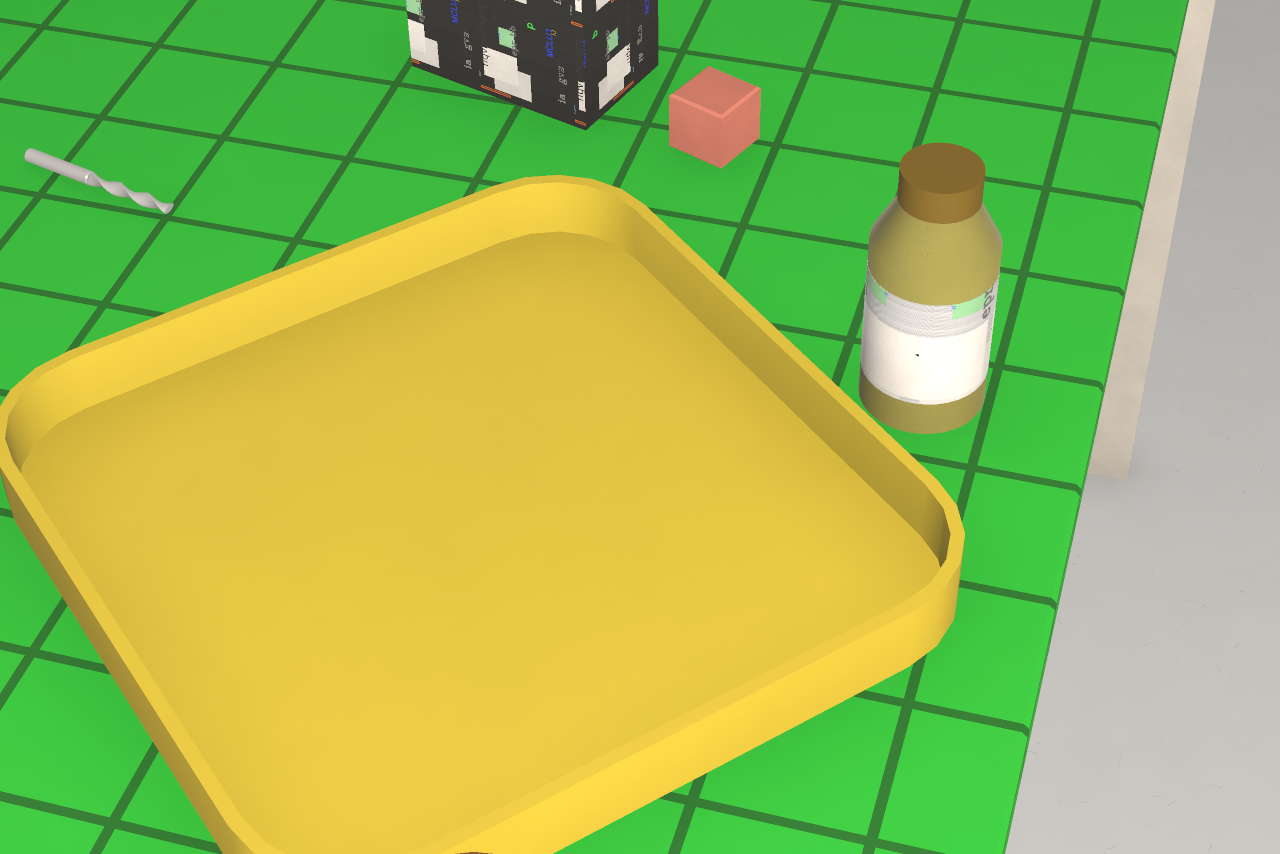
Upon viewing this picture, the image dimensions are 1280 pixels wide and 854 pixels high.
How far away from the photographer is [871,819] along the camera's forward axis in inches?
28.68

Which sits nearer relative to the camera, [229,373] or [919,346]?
[919,346]

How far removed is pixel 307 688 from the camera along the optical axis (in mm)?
767

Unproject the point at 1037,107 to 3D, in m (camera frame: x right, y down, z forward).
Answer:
(0.175, -0.140, 1.009)

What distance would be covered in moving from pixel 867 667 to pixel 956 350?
135 mm

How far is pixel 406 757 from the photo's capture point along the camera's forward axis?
0.745 meters

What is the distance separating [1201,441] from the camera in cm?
176.2

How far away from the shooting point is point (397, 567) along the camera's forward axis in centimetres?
80.7

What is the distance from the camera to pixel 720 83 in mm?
977

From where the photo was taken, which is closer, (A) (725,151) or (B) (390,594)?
(B) (390,594)

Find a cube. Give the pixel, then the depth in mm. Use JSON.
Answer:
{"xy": [714, 116], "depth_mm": 962}

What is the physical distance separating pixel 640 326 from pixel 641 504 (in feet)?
0.323

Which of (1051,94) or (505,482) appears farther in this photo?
(1051,94)

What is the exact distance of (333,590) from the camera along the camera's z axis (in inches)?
31.48

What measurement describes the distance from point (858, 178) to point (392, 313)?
0.210 metres

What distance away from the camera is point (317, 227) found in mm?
954

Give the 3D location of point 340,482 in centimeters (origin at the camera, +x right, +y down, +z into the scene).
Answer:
(-10.9, 2.0, 83.9)

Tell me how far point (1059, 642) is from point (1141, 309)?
9.52 inches

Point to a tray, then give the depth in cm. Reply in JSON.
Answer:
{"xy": [472, 530], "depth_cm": 82.0}
